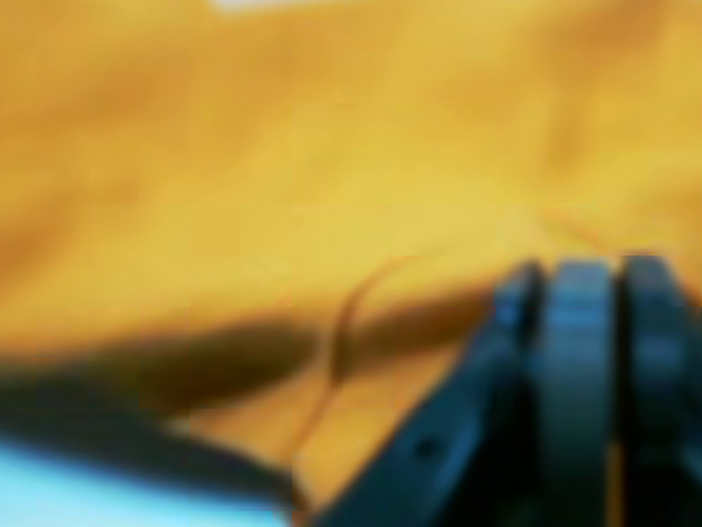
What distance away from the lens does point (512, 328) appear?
0.322ft

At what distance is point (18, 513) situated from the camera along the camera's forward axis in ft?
0.718

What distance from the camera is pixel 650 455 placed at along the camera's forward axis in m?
0.083

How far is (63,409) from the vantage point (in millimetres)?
229

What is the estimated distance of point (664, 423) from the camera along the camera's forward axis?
8.3cm

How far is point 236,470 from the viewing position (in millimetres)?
209

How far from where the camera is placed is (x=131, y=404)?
22.2 centimetres

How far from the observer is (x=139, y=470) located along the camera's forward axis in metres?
0.216
